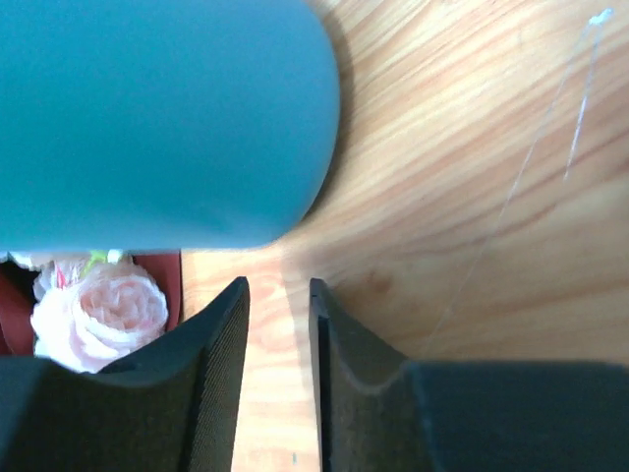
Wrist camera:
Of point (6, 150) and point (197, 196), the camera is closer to point (6, 150).
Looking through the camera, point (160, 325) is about 24.5 cm away.
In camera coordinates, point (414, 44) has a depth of 12.0 cm.
